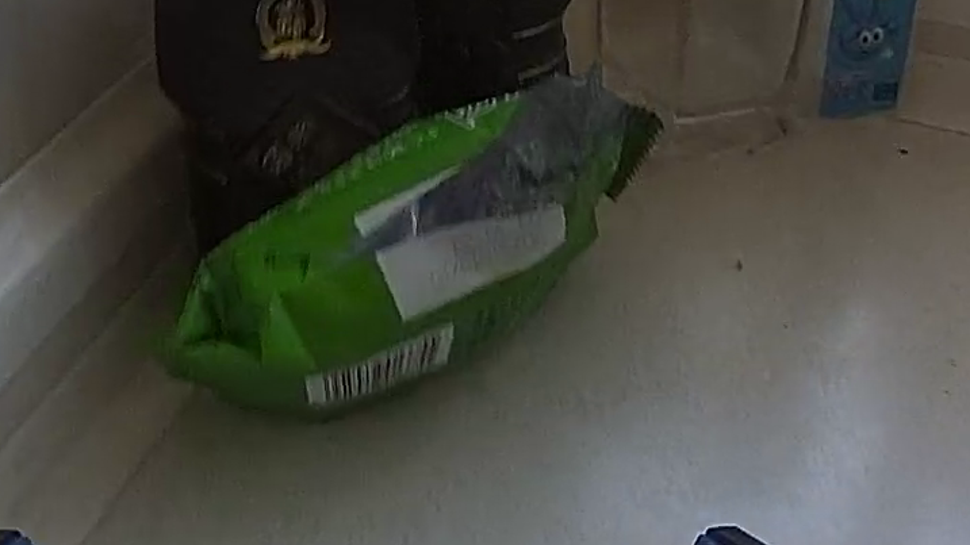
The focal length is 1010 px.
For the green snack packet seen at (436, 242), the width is 5 cm.
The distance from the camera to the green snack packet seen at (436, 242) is 19 cm.
